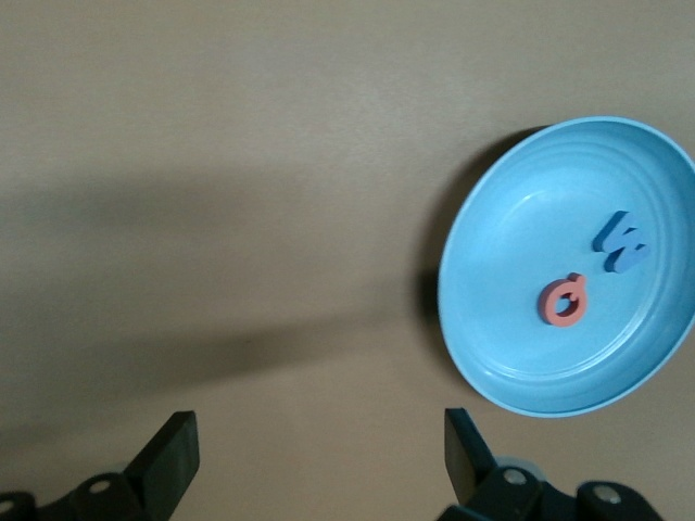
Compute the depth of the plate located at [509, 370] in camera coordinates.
About 29.5 cm.
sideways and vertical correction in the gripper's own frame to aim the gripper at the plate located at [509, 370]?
Right by 12.5 cm and down by 3.2 cm.
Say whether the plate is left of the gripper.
No.
